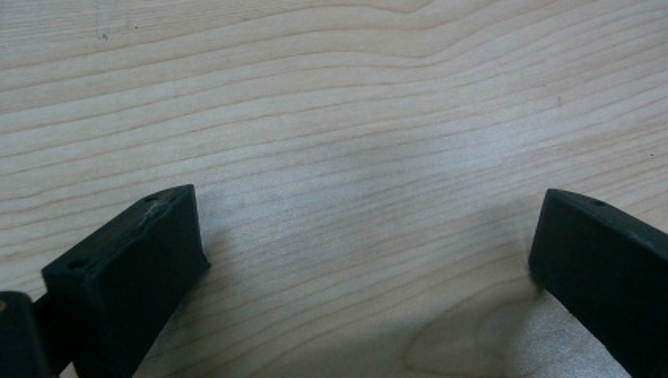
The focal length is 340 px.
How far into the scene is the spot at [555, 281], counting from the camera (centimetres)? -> 7.9
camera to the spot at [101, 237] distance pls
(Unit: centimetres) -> 6.3
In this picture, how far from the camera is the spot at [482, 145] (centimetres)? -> 11.2
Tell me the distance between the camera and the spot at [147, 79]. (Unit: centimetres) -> 12.4
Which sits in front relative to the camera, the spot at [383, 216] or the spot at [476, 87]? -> spot at [383, 216]
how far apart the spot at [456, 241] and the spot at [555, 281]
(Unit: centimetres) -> 2.6
